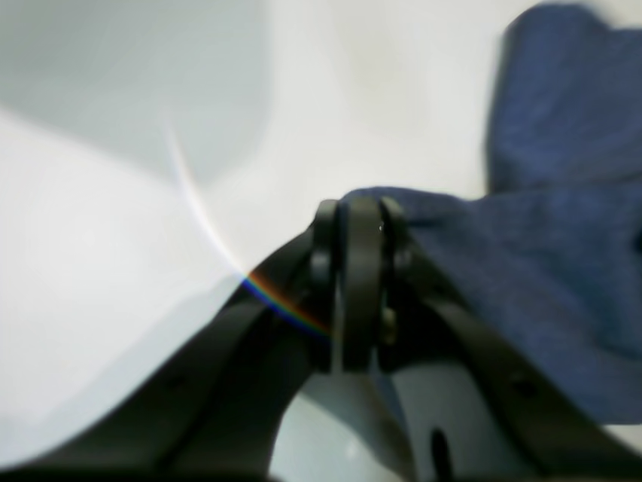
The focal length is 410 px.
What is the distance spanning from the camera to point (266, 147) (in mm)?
222

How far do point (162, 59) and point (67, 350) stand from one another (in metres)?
0.147

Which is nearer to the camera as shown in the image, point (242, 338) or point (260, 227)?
point (242, 338)

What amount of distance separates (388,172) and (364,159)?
0.63 inches

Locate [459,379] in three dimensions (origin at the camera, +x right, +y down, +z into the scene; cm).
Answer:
(2.4, 2.4, 6.7)

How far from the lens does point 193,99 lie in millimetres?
218

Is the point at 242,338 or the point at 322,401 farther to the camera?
the point at 322,401

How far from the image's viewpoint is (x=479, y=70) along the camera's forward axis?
257mm

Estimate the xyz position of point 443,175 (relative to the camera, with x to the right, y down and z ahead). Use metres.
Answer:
(0.074, -0.039, 0.240)

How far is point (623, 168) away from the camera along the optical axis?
0.261m

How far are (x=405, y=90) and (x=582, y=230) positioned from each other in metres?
0.136

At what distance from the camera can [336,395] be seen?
0.207m

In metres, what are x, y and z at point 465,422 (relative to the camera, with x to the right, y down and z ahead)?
(0.024, 0.030, 0.065)

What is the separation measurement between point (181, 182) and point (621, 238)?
0.836 feet

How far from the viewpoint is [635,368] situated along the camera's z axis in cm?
22.9

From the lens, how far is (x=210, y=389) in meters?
0.062

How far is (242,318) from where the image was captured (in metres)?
0.078

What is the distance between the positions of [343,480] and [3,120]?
0.233 meters

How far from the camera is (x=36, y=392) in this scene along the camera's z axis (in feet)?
0.607

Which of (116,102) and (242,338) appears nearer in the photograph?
(242,338)

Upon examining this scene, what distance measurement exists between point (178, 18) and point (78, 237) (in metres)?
0.122
